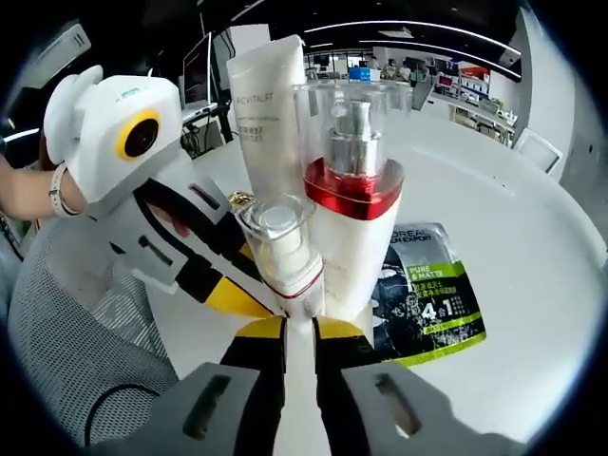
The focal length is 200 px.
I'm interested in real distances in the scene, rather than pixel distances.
Q: How far is it from the spot at (226, 134) over to the spot at (250, 259)? Tell me briefly.
A: 0.722 metres
Q: So which is further, the spot at (278, 57) or the spot at (250, 259)? Tell me briefly.
A: Looks like the spot at (250, 259).
Q: Need to know the nearer one: the spot at (363, 78) or the spot at (226, 134). Tell me briefly.
A: Going with the spot at (226, 134).
Q: Please tell me the depth of the spot at (218, 285) as seen from the camera. Answer in a sentence.
A: The camera is 0.108 metres from the spot at (218, 285).
Q: Range to the spot at (247, 183)? Tell me briefly.
A: Maybe 0.337 metres.
